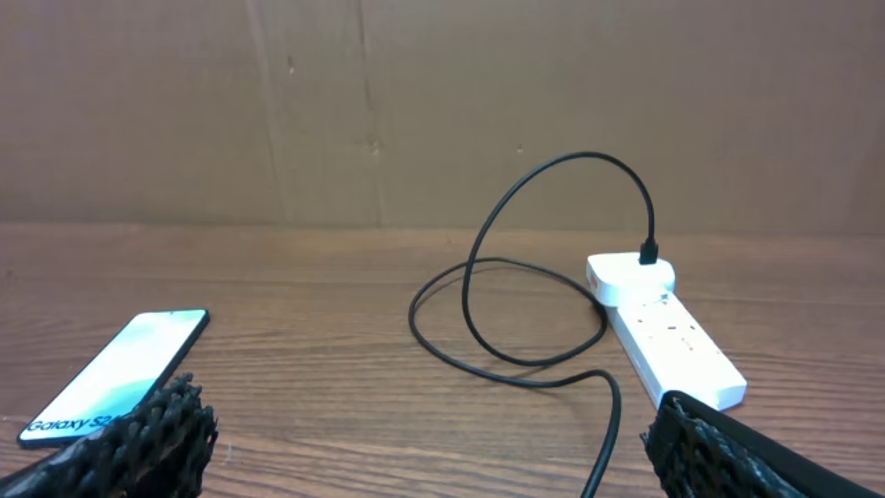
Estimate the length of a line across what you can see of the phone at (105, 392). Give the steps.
True span ≈ 15.2 cm
Edges: (54, 444), (188, 310)
Span in pixels = sqrt((188 - 54)^2 + (444 - 310)^2) = 190 px
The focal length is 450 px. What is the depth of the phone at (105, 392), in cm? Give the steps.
Depth = focal length * true span / span in pixels = 450 * 15.2 / 190 = 36.0 cm
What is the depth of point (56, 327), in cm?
45.3
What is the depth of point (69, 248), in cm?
63.2
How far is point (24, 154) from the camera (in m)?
0.691
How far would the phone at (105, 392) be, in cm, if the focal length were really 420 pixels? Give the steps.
Depth = focal length * true span / span in pixels = 420 * 15.2 / 190 = 33.6 cm
